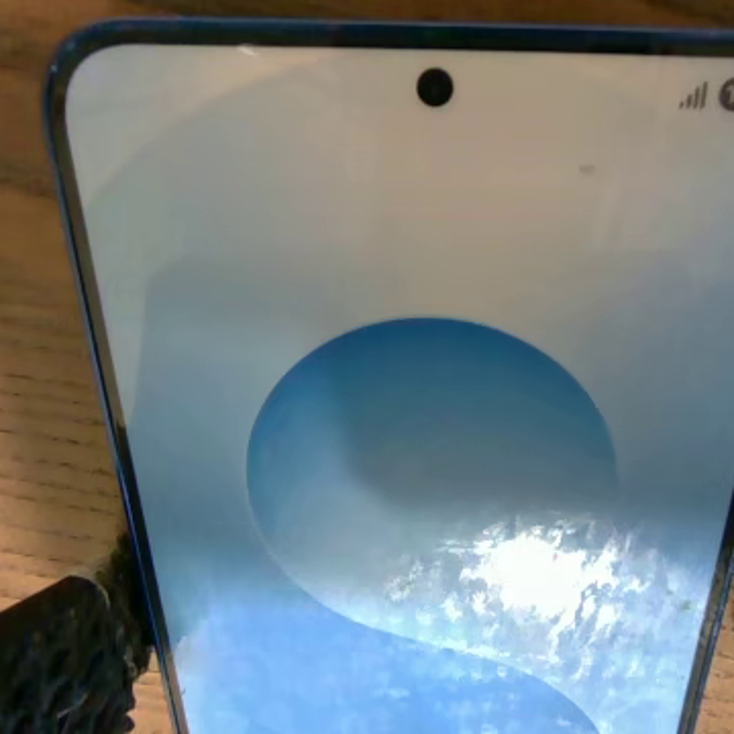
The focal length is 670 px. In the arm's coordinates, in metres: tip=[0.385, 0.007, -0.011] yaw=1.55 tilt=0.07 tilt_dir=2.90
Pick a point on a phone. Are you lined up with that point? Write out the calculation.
Phone: at (441, 233)
Going straight down, the gripper lands at: (447, 602)
Error right in the image: about -0.001 m
Error up in the image: about 0.053 m
Image right, in the arm's axes = (cos(yaw), sin(yaw)) = (cos(1.55), sin(1.55)) = (0.021, 1.000)
Image up, in the arm's axes = (-sin(yaw), cos(yaw)) = (-1.000, 0.021)
Move = error right * image right + error up * image up = -0.001 * (0.021, 1.000) + 0.053 * (-1.000, 0.021) = (-0.053, 0.000) m
Target = tip + move = (0.385, 0.007) + (-0.053, 0.000) = (0.332, 0.007) m
Length of the move = sqrt((-0.053)^2 + 0.000^2) = 0.053 m
Lined up (within 0.02 m)? 0.053 >= 0.02, so no
